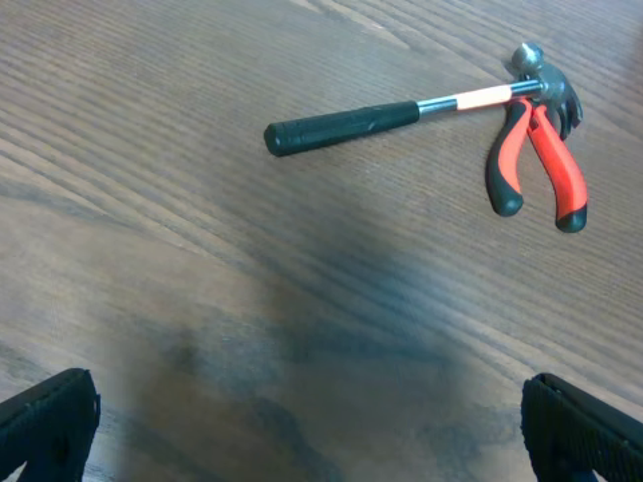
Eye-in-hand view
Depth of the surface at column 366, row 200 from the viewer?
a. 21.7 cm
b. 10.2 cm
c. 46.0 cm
a
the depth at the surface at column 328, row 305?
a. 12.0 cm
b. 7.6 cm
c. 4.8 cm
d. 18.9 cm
d
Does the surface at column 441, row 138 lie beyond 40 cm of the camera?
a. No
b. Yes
a
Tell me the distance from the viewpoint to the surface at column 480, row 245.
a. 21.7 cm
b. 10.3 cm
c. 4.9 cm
a
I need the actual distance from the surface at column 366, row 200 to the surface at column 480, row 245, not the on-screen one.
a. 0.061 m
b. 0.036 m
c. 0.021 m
a
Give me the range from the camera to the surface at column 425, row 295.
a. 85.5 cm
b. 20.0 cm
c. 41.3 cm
b
